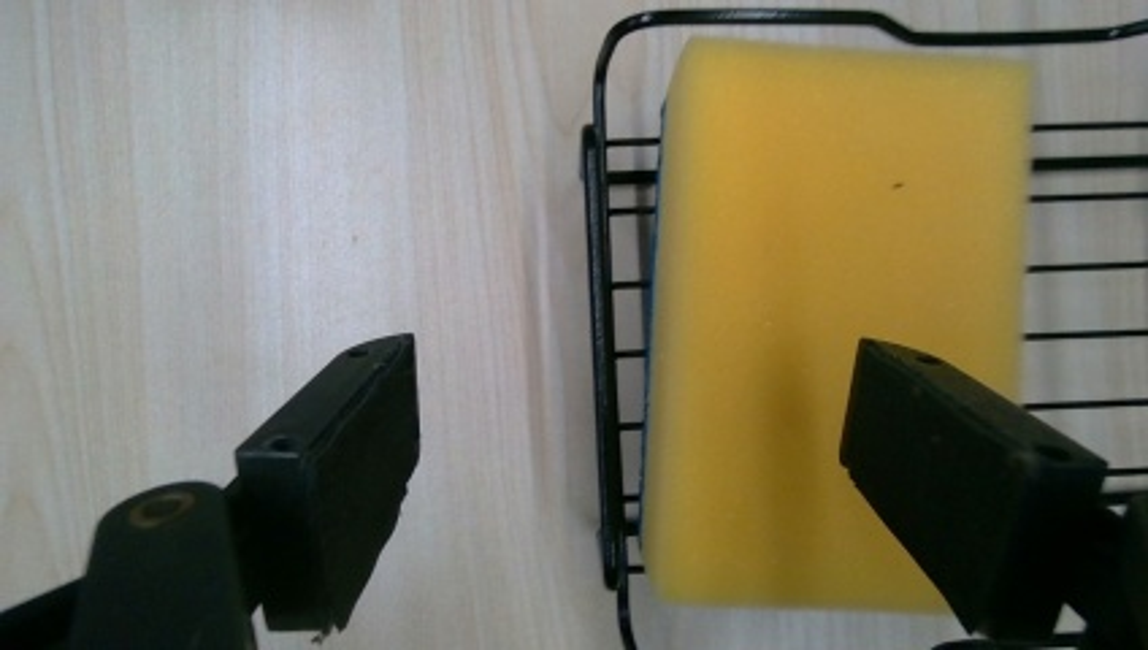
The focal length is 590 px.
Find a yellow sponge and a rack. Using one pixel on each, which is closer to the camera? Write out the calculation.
Yellow sponge: pixel (846, 155), depth: about 11.9 cm
Rack: pixel (640, 182), depth: about 17.9 cm
Comparison: 11.9 < 17.9
Answer: yellow sponge
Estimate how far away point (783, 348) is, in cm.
11.8
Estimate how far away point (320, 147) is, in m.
0.18
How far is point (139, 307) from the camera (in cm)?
17.5
